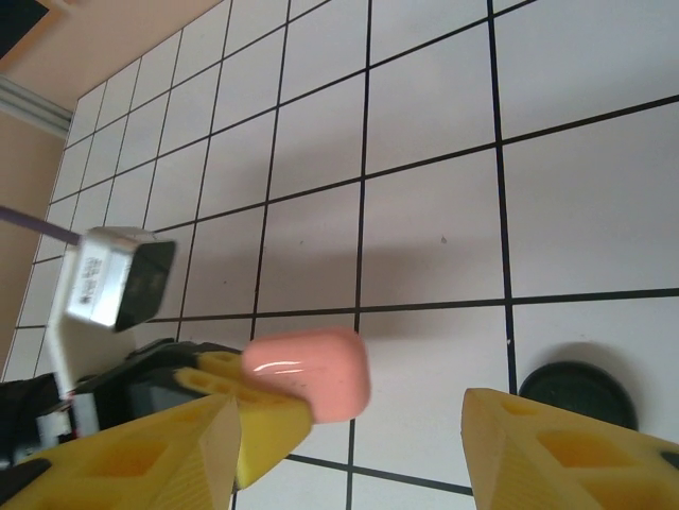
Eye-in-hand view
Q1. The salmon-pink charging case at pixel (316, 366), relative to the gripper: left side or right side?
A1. Left

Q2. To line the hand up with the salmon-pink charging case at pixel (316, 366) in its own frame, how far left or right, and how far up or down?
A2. Left by 1.2cm and down by 5.1cm

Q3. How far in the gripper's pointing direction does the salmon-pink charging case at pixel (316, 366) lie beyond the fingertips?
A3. 7.5cm

